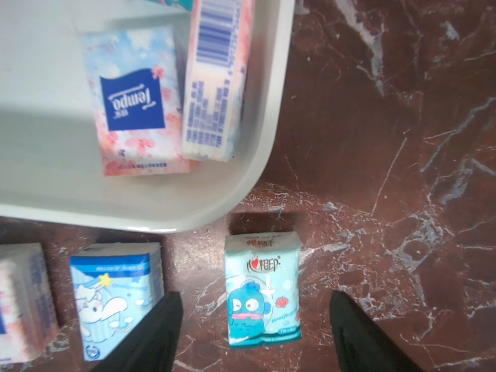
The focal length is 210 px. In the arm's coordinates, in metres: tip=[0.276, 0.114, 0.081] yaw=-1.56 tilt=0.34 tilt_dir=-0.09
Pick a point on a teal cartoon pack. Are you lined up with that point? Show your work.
Teal cartoon pack: pixel (262, 289)
Spot straight below the gripper: (253, 258)
Error right in the image ≈ 0.006 m
Error up in the image ≈ -0.021 m
Image right, in the arm's axes = (cos(yaw), sin(yaw)) = (cos(-1.56), sin(-1.56)) = (0.011, -1.000)
Image up, in the arm's axes = (-sin(yaw), cos(yaw)) = (1.000, 0.011)
Move = error right * image right + error up * image up = 0.006 * (0.011, -1.000) + (-0.021) * (1.000, 0.011) = (-0.021, -0.006) m
New position = tip + move = (0.276, 0.114) + (-0.021, -0.006) = (0.255, 0.108) m
Length of the move = sqrt((-0.021)^2 + (-0.006)^2) = 0.022 m
Lined up (within 0.02 m)? 0.022 >= 0.02, so no
